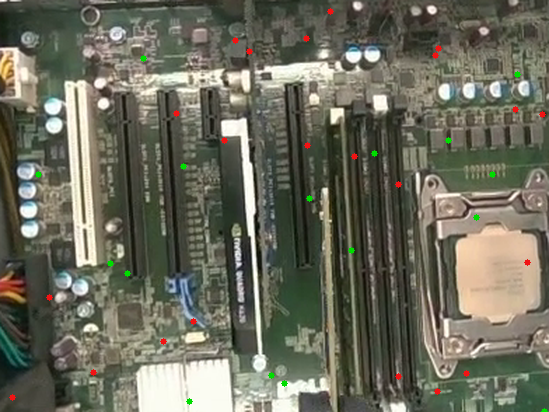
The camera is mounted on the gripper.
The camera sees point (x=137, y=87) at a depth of 0.273m.
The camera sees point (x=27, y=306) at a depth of 0.248m.
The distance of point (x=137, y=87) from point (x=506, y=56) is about 0.186m.
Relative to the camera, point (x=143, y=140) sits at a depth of 0.273m.
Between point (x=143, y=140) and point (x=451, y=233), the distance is 0.158m.
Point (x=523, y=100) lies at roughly 0.278m from the camera.
